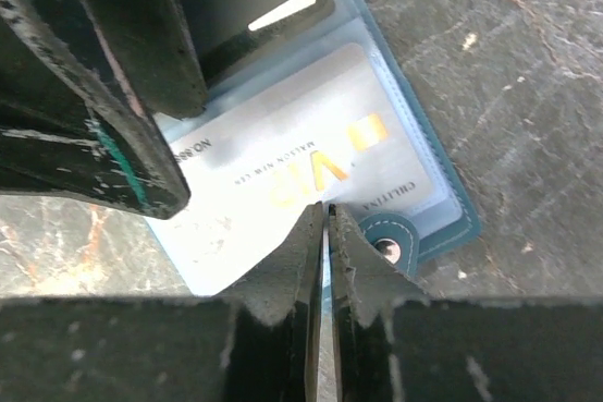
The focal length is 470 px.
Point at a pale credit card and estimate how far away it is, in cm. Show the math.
Location: (308, 145)
Endpoints: (160, 240), (398, 116)
Size in pixels = √((398 − 160)² + (240 − 116)²) = 268 px
True size ≈ 9.1 cm
Depth = focal length × true size / size in pixels = 470 × 9.1 / 268 = 16.0 cm
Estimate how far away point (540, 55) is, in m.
0.148
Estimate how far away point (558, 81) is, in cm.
14.9
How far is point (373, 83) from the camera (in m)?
0.145
